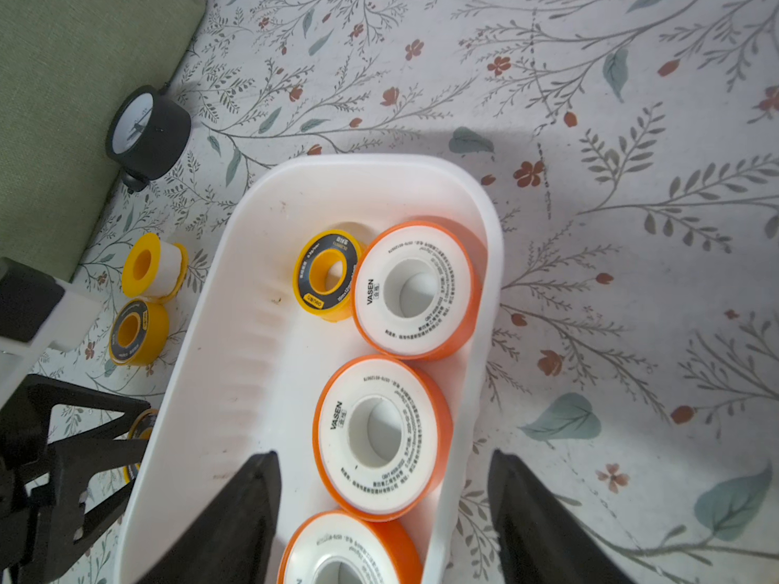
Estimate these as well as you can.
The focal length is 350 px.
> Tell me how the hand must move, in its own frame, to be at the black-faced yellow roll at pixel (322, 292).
left 4.0 cm; down 2.2 cm; forward 13.5 cm
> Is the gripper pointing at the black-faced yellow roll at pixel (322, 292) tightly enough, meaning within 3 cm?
no
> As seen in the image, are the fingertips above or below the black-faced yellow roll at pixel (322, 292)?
below
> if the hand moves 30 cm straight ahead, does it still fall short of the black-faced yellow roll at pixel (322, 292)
no
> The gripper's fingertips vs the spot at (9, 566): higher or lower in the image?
higher
